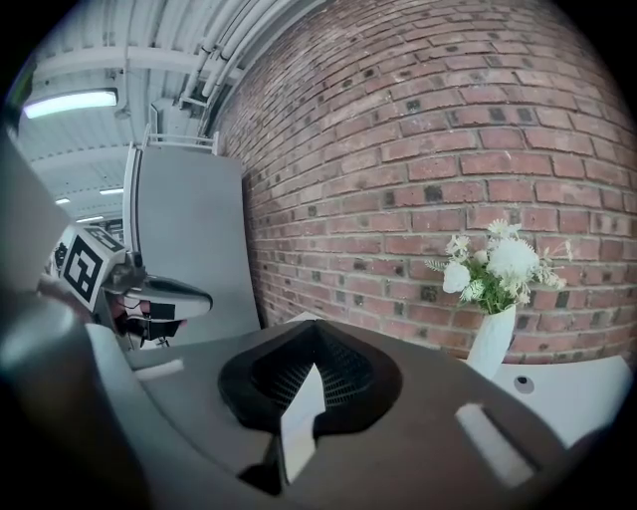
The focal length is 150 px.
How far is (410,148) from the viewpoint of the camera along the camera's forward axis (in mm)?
288

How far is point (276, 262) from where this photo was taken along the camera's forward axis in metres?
0.714

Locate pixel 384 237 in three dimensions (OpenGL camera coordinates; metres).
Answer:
(0.173, 0.035, -0.372)

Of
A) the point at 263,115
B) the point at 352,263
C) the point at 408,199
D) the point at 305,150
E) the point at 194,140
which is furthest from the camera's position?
the point at 194,140

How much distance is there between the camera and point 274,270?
736 millimetres

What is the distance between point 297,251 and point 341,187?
0.988ft

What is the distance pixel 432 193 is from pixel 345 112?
1.174 ft

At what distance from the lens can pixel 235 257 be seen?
0.709 meters

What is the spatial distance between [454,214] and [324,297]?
46.4 cm

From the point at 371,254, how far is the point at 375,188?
17.7 centimetres

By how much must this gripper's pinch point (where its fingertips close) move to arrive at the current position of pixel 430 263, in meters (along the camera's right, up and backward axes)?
(0.270, 0.024, -0.199)

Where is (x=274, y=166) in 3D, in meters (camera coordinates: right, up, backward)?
(-0.200, 0.383, -0.621)

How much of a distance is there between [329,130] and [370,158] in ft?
0.617

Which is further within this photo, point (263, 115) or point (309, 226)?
point (263, 115)

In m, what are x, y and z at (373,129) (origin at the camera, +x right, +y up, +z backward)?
(0.151, 0.329, -0.331)

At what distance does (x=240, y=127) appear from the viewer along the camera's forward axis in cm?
82.4

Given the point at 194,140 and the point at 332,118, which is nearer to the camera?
the point at 332,118

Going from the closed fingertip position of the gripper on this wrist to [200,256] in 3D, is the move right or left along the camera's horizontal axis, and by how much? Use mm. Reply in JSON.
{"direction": "left", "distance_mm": 517}

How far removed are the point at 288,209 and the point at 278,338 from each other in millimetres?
573

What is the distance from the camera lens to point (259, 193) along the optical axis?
2.391 ft

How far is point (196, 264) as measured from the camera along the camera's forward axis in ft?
1.835

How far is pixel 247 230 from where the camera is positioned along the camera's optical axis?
0.878m

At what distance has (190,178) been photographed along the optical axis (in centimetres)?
51.0

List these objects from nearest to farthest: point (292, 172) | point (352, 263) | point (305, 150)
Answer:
1. point (352, 263)
2. point (305, 150)
3. point (292, 172)

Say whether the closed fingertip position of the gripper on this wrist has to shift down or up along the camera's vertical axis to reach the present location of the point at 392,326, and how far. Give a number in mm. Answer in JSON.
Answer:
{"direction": "down", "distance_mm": 165}

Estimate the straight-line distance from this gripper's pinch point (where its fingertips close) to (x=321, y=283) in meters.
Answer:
0.437

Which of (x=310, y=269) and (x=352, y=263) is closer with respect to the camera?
(x=352, y=263)
